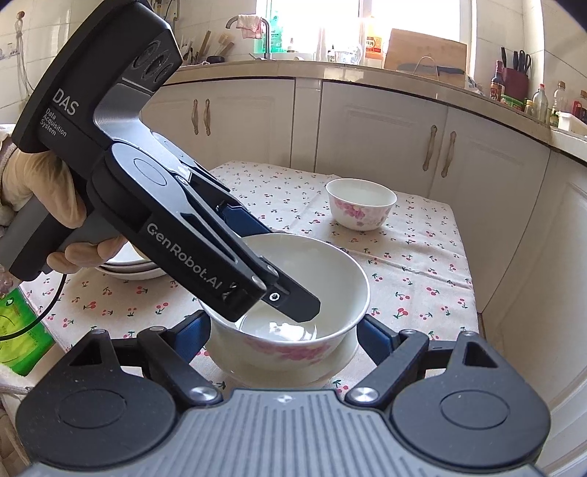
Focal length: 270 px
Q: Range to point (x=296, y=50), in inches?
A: 43.7 inches
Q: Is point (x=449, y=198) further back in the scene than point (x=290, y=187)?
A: yes
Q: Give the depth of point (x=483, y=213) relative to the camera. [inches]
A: 27.0 inches
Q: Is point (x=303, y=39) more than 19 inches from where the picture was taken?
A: yes
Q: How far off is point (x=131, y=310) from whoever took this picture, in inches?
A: 9.8 inches
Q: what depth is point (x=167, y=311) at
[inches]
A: 10.0 inches
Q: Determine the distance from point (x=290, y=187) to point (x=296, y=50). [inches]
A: 41.6 inches
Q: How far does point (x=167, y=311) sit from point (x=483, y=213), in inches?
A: 34.5 inches
